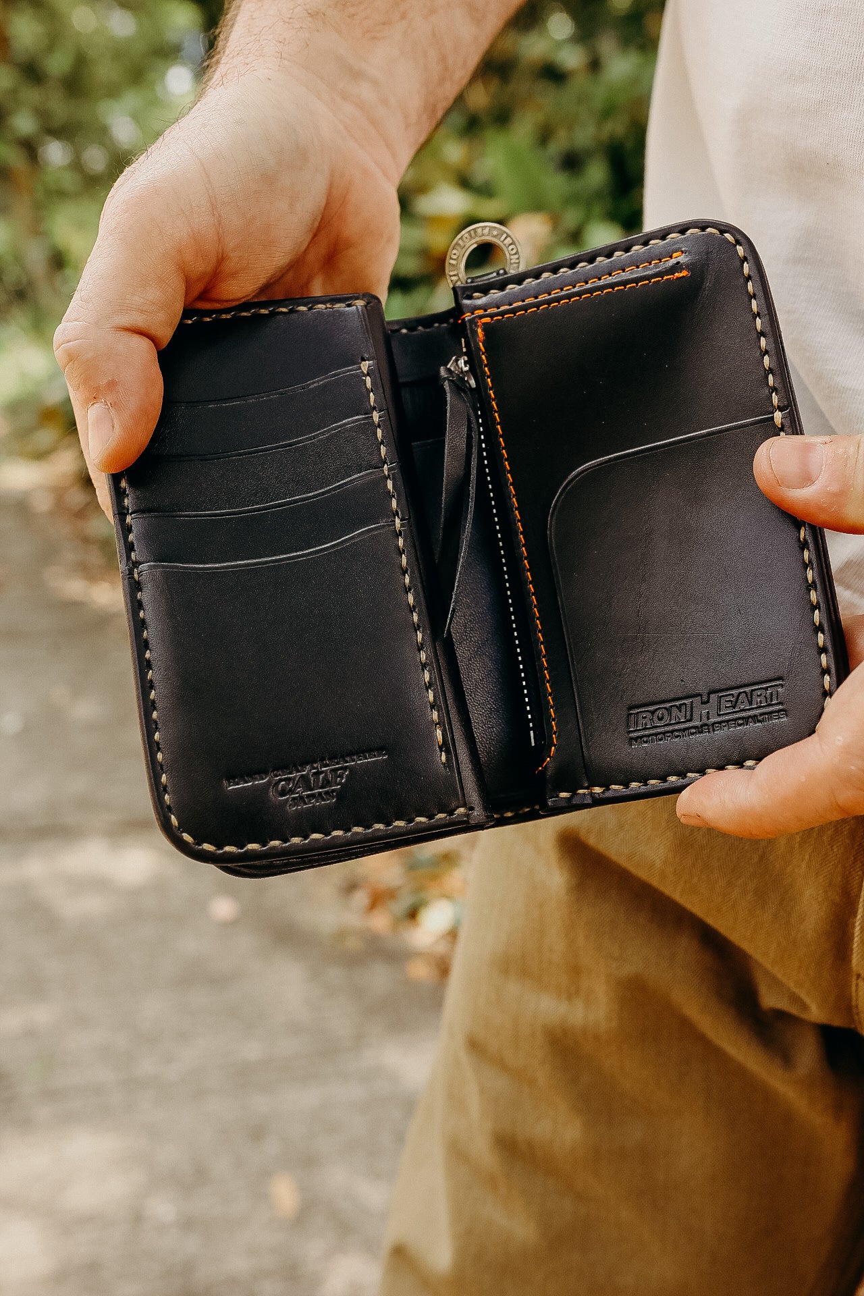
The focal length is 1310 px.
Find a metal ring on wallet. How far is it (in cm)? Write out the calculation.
Location: (478, 241)
Edge pixels: (445, 262), (516, 239)
Apparent size = √((516 − 445)² + (262 − 239)²) = 75 px
Physical size ≈ 2.0 cm
Distance = focal length × physical size ÷ apparent size = 1310 × 2.0 ÷ 75 = 34.9 cm
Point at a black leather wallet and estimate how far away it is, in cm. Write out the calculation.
Location: (469, 553)
Edge pixels: (138, 678), (800, 429)
Apparent size = √((800 − 138)² + (678 − 429)²) = 707 px
Physical size ≈ 17.8 cm
Distance = focal length × physical size ÷ apparent size = 1310 × 17.8 ÷ 707 = 33.0 cm
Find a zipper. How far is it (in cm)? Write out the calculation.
Location: (466, 373)
Edge pixels: (463, 339), (532, 743)
Apparent size = √((532 − 463)² + (743 − 339)²) = 410 px
Physical size ≈ 11.0 cm
Distance = focal length × physical size ÷ apparent size = 1310 × 11.0 ÷ 410 = 35.1 cm
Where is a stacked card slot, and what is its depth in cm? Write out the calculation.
Location: (284, 601)
Edge pixels: (256, 322), (315, 850)
Apparent size = √((315 − 256)² + (850 − 322)²) = 531 px
Physical size ≈ 13.3 cm
Distance = focal length × physical size ÷ apparent size = 1310 × 13.3 ÷ 531 = 32.8 cm
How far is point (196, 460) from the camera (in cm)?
33.5
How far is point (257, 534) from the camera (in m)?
0.332
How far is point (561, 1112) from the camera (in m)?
0.366
